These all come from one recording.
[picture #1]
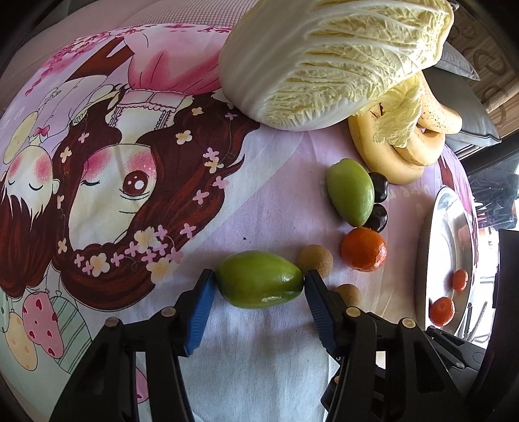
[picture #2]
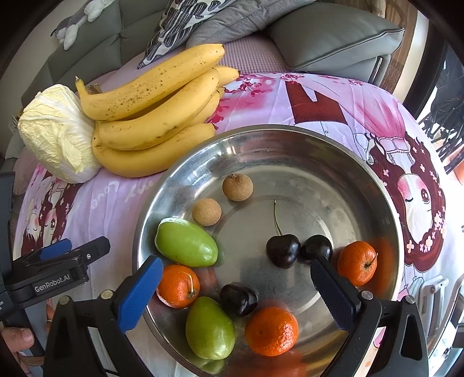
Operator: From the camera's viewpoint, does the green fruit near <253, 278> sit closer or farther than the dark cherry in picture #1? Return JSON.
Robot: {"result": "closer"}
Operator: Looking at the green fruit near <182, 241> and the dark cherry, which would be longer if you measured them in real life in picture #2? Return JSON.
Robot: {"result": "green fruit"}
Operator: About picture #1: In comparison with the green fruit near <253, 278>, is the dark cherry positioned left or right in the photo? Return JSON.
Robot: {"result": "right"}
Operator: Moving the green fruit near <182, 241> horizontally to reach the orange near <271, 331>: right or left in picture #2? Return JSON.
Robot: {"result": "right"}
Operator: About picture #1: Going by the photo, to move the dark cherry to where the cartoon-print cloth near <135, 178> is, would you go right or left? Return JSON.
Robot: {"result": "left"}
